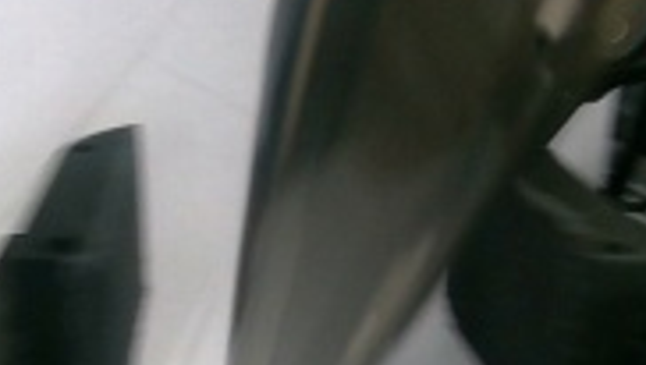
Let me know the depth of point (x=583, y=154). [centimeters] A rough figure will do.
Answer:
It's about 36 centimeters away.
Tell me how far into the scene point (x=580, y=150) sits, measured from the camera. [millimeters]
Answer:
Around 362 millimeters.
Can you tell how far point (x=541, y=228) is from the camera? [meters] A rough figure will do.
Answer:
Somewhere near 0.09 meters.
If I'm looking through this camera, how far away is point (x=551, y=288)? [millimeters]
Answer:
90 millimeters from the camera.
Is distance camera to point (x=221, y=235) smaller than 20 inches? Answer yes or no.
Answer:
yes
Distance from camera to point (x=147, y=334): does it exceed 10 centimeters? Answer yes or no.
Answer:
yes
